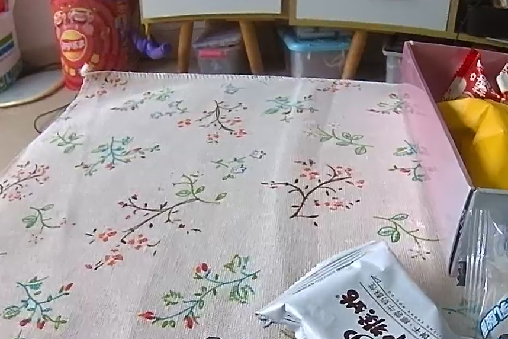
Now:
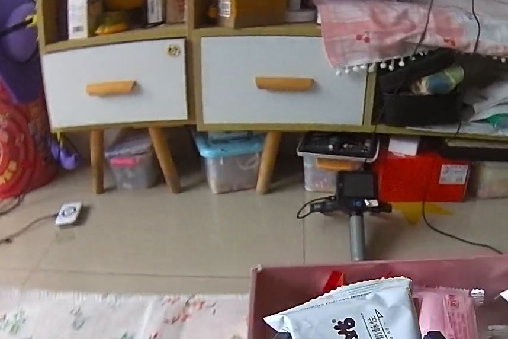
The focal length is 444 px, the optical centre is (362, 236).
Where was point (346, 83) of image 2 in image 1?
out of view
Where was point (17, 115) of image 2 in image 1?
[104, 10]
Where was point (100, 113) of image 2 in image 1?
[195, 5]
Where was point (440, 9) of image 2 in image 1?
out of view
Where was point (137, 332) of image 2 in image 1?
[290, 97]
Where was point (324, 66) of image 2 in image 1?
out of view
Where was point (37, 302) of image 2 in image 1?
[184, 83]
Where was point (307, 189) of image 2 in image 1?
hidden
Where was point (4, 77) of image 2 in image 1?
out of view
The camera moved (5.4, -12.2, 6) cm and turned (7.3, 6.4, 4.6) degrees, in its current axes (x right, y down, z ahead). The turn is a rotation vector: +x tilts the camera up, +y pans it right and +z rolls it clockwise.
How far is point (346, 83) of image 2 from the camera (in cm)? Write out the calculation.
Match in image 1: out of view, so can't triangulate
Estimated depth ~ 92.0 cm
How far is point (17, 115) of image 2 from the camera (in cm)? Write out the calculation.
Match in image 1: (104, 10)
Lens distortion: too large to triangulate
Estimated depth ~ 87.6 cm
